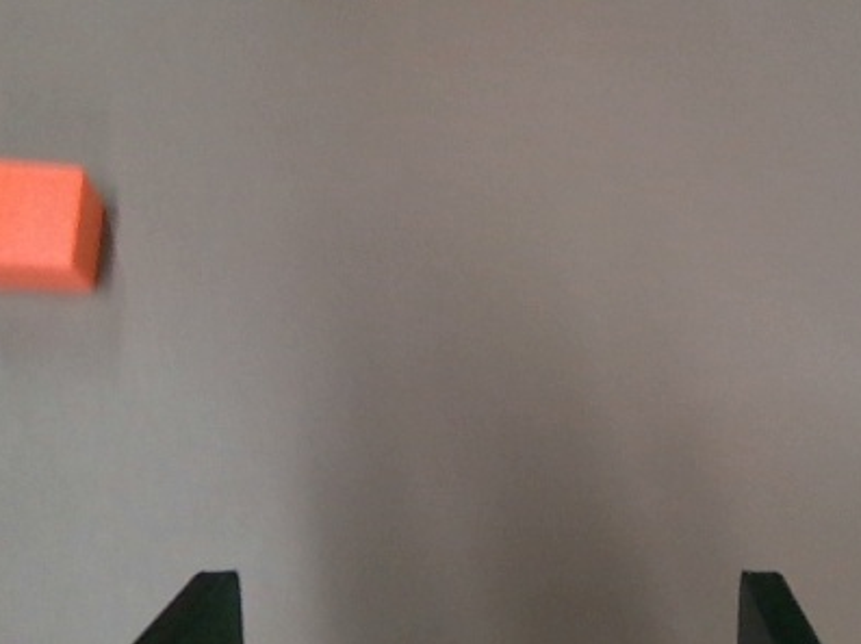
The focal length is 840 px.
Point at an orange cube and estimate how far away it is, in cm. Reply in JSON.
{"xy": [31, 213], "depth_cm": 39.0}
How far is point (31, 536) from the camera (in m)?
0.398
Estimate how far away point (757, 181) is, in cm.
57.1
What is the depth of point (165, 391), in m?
0.432
